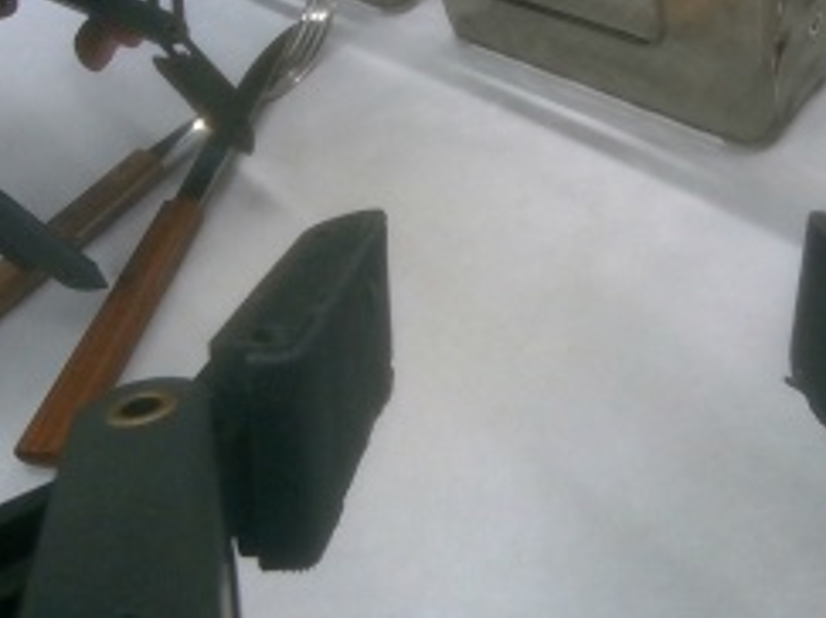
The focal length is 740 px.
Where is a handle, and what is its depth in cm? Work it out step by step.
Location: (90, 375)
Edges: (35, 464), (194, 202)
Span in the image = √((194 − 35)² + (464 − 202)²) = 306 px
Physical span ≈ 9.7 cm
Depth = focal length × physical span ÷ span in the image = 740 × 9.7 ÷ 306 = 23.5 cm
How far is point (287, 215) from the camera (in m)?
0.266
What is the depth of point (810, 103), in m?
0.244
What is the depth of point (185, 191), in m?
0.273
